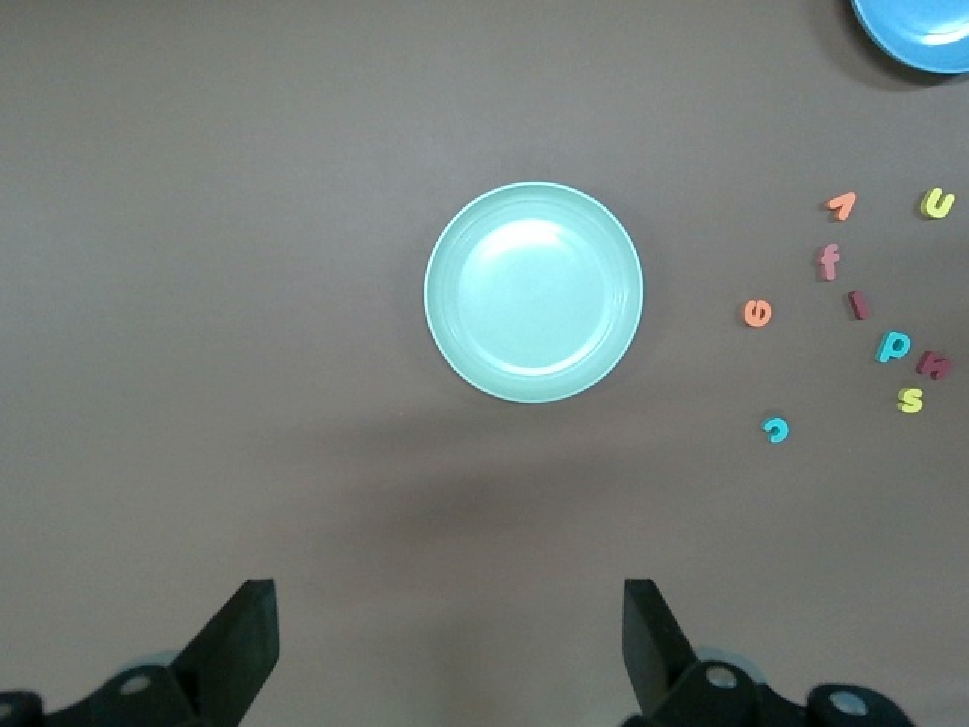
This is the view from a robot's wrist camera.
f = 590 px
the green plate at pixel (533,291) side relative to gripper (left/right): right
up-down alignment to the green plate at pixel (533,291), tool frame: 10 centimetres up
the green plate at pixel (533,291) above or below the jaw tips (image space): above
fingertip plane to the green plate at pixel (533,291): 39 centimetres
